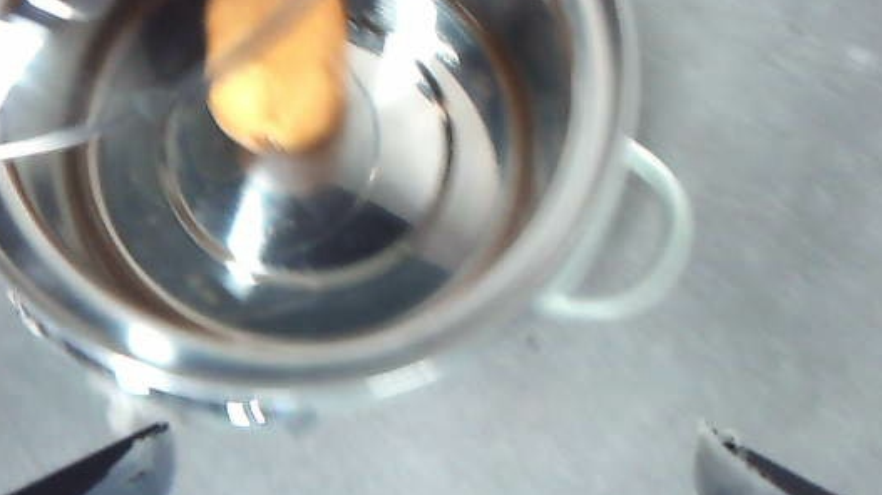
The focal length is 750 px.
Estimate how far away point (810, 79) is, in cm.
43.3
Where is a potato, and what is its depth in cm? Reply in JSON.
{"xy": [278, 42], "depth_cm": 27.5}
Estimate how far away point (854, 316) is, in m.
0.416
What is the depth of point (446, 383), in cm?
38.5
